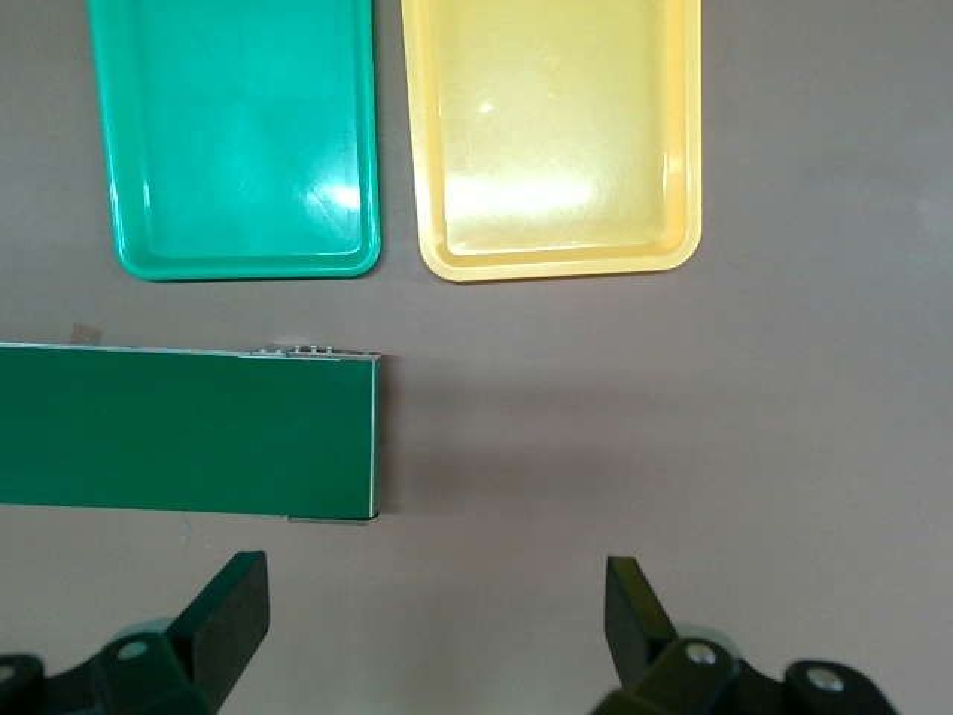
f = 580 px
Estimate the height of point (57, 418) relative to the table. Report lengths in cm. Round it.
7
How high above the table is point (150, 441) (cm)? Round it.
7
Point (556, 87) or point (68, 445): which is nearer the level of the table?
point (556, 87)
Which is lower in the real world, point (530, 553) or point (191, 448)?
point (530, 553)
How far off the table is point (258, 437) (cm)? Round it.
7
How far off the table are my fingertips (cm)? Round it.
42
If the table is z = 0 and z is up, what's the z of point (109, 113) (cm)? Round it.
2
